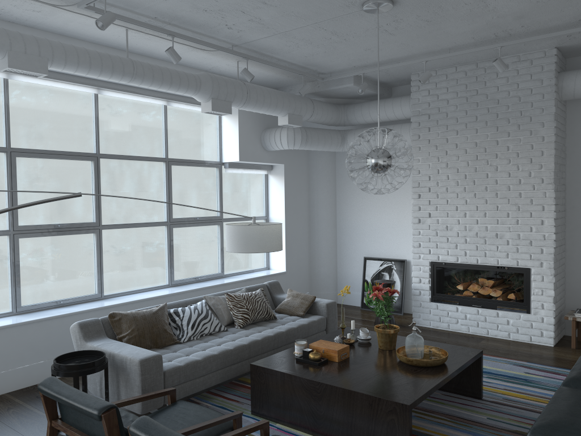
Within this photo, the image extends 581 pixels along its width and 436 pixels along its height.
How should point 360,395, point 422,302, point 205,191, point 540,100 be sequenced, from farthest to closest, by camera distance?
point 205,191 > point 422,302 > point 540,100 > point 360,395

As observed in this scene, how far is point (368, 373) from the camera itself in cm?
358

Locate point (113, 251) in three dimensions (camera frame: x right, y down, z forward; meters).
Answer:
(-7.72, 1.47, 21.90)

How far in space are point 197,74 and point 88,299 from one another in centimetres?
262

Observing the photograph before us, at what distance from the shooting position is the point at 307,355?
153 inches

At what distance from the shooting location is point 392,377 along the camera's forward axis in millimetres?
3491

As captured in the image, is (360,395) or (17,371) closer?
(360,395)

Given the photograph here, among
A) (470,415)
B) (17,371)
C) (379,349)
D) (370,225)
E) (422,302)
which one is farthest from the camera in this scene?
(370,225)

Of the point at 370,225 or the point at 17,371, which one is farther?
the point at 370,225

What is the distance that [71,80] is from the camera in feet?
16.6

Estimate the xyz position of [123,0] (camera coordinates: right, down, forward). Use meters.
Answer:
(-1.30, -1.70, 3.94)

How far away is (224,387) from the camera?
441 cm

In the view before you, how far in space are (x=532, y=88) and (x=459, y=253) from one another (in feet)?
6.65

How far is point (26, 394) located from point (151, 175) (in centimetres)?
2096

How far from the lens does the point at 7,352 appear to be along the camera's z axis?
4.40m

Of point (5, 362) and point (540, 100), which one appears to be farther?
point (540, 100)

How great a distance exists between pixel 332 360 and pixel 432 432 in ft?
2.80

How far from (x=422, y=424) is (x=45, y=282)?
60.1 feet

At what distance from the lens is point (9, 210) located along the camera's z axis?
329 cm

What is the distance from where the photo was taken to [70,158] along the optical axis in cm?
515

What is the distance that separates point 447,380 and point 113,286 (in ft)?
67.4

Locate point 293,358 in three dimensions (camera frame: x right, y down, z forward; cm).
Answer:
(2, 110, 394)

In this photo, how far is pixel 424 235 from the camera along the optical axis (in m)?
6.34
